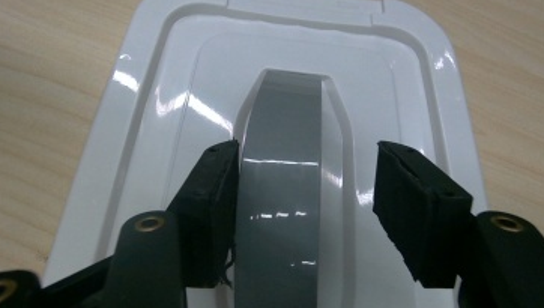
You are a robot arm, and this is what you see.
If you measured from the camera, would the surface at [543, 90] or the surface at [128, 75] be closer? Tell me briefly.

I'd say the surface at [128, 75].

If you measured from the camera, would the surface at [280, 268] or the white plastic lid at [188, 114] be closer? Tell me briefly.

I'd say the surface at [280, 268].

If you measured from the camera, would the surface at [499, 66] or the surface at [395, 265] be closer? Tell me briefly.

I'd say the surface at [395, 265].

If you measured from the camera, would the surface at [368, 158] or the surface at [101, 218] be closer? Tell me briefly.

I'd say the surface at [101, 218].

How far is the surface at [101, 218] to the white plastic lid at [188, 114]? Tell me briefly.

~5.5 centimetres

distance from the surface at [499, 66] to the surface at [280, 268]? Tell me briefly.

Around 18.4 centimetres, point to point.

